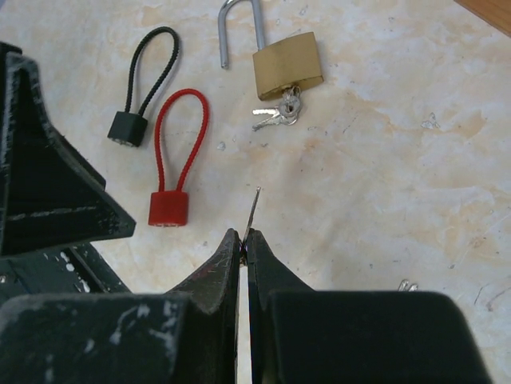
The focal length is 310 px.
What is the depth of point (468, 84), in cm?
22.1
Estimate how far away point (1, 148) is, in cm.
13.4
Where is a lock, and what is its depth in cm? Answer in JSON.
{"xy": [288, 63], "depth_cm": 26.1}
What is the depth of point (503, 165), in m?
0.204
